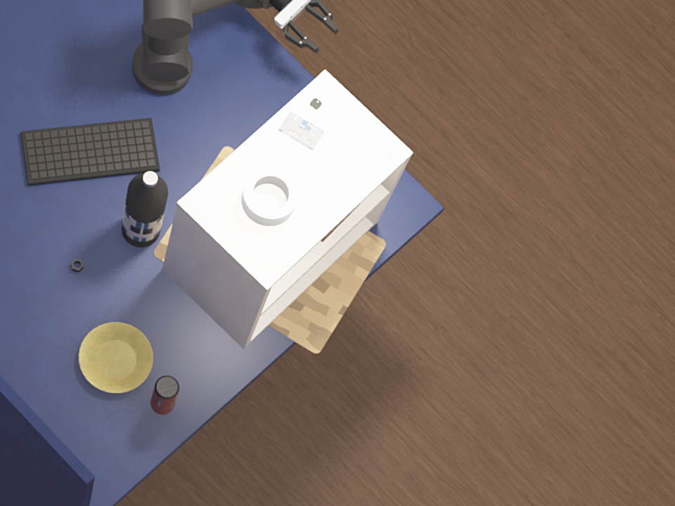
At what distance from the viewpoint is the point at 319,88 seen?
13.432 ft

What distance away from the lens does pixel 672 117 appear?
556.9 centimetres

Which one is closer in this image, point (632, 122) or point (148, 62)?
point (148, 62)

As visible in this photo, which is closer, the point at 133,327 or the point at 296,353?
the point at 133,327

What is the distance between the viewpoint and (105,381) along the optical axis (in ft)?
13.86

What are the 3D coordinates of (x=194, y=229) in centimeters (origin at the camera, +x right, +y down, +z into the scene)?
(-29.6, -4.9, 399.3)

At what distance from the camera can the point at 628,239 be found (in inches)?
213.19

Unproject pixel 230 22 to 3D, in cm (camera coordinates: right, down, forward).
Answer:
(-25.3, -54.8, 458.1)

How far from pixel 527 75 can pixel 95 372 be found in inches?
73.25

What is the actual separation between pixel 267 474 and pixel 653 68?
5.495ft

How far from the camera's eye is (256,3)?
446.6 centimetres

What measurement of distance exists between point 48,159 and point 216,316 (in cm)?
52.8

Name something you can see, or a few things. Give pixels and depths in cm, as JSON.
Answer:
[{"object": "bottle", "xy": [144, 209], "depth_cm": 413.5}, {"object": "card", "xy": [301, 131], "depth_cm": 405.3}]

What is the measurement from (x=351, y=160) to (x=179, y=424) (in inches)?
27.78

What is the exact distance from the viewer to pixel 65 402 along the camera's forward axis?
420.5 centimetres

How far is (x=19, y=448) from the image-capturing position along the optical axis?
12.631 ft

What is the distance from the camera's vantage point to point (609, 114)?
5539 millimetres

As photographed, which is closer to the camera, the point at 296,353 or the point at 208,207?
the point at 208,207
